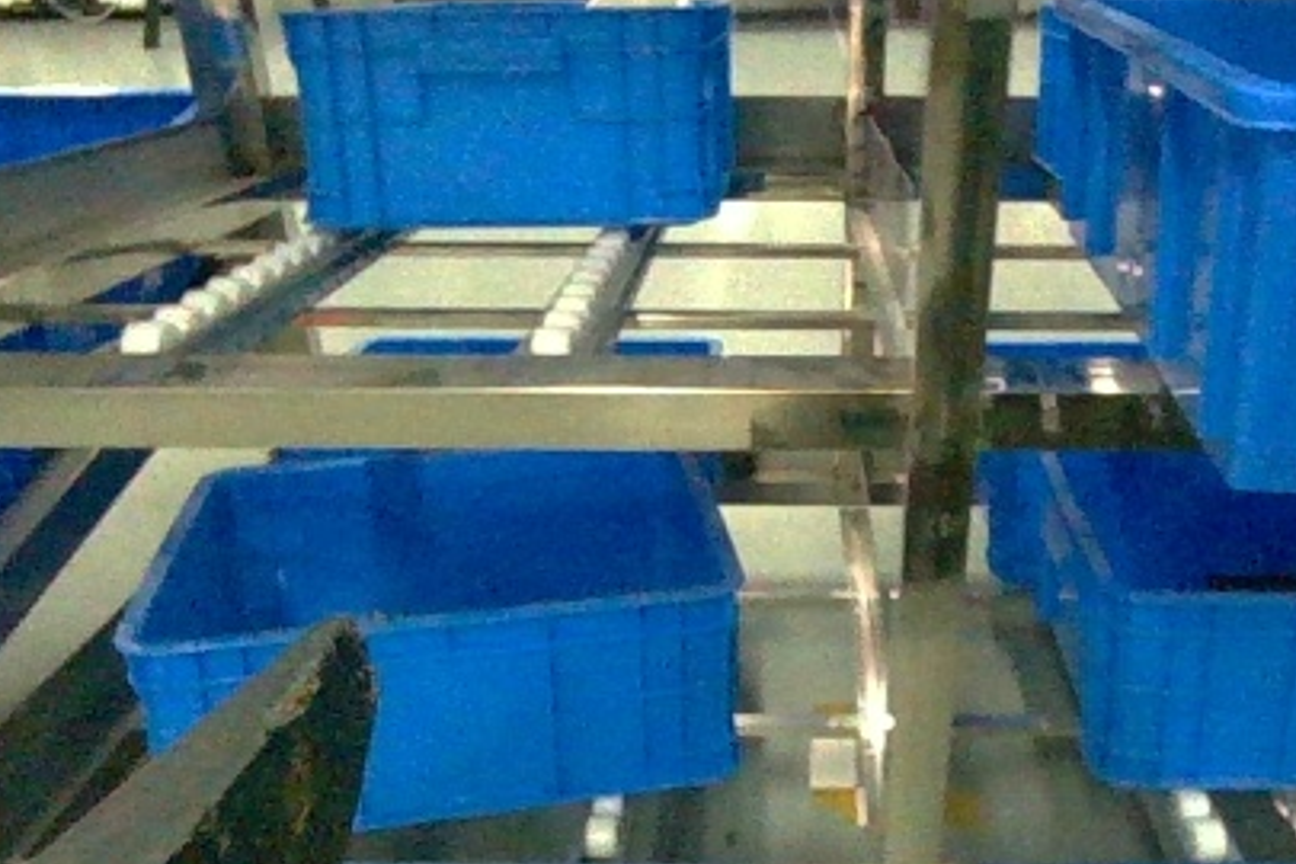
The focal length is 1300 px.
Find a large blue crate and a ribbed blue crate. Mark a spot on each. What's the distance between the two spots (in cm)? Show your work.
Large blue crate: at (1240, 628), depth ≈ 93.6 cm
Ribbed blue crate: at (513, 692), depth ≈ 90.5 cm
Gap in the image plane ≈ 51.9 cm
Depth gap = 93.6 - 90.5 = 3.1 cm
Straight-line distance = √(gap in the image plane² + depth gap²) = √(51.9² + 3.1²) = 52.0 cm
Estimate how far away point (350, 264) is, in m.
1.014
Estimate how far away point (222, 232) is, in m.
1.215
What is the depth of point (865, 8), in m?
1.294
